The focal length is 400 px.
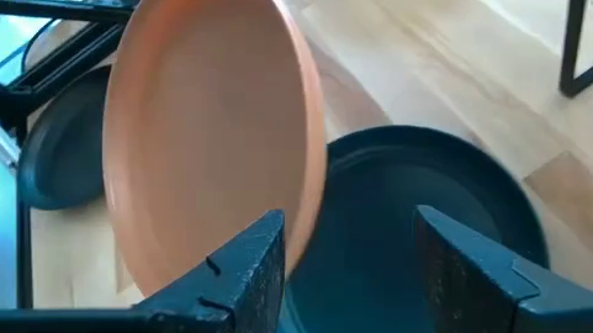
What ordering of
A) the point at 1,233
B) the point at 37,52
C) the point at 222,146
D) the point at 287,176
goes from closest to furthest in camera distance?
the point at 287,176, the point at 222,146, the point at 1,233, the point at 37,52

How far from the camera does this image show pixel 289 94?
180 millimetres

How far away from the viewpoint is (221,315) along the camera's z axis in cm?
5.6

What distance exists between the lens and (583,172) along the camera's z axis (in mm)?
267

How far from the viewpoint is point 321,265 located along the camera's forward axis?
30.5 centimetres

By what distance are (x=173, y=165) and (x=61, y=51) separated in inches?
19.20

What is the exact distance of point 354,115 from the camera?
1.197 feet

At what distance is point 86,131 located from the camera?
51.2cm

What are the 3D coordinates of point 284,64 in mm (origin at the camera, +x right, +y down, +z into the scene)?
(-5, -46, 181)

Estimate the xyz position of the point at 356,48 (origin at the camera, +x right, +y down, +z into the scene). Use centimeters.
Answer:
(6.1, -11.9, 39.8)

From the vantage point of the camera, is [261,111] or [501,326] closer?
[501,326]

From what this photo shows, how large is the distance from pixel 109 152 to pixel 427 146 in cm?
22.3

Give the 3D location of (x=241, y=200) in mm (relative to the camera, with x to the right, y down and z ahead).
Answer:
(-28, 17, 208)

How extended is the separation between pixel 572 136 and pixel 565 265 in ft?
0.31

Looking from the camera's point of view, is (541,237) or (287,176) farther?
(541,237)

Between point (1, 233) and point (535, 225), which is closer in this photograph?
point (535, 225)

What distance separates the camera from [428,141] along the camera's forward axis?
0.30 m

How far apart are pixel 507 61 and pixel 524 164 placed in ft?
0.32

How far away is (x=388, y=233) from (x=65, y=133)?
444 millimetres

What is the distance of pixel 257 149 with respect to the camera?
0.20 m

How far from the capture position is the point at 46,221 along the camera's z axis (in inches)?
18.82

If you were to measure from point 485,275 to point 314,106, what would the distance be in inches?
4.20

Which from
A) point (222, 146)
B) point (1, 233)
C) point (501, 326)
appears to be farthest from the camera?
point (1, 233)
